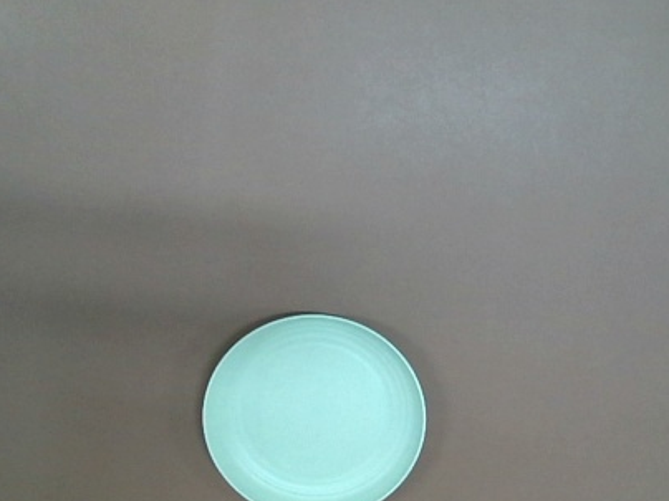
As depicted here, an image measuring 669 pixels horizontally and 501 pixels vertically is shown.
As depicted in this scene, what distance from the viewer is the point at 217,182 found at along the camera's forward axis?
62.1 cm

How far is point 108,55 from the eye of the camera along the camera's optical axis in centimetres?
60.5

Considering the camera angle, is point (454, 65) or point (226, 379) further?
point (226, 379)

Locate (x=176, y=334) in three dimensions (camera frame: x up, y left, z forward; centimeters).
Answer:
(-8.6, 15.9, 64.7)

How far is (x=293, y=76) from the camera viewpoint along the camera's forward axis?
60.2 cm

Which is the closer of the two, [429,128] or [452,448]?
[429,128]

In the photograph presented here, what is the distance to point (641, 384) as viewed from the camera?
64.1 cm

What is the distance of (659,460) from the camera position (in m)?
0.65

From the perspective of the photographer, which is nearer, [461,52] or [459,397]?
[461,52]

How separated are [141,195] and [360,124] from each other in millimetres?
219

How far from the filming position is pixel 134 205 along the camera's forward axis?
62.6cm

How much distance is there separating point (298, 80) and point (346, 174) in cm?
9.6

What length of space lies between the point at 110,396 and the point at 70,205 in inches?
7.75

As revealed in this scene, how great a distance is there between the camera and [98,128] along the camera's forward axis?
616 millimetres

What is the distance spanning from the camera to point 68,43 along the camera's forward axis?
1.982 feet

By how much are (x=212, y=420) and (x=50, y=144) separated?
0.31 meters

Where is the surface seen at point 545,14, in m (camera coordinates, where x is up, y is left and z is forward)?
(0.213, -0.191, 0.587)

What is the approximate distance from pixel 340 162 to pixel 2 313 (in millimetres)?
370

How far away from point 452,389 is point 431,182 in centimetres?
21.2

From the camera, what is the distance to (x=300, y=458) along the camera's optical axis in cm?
65.5

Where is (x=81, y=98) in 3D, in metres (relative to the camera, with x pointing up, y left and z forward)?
(0.140, 0.233, 0.612)
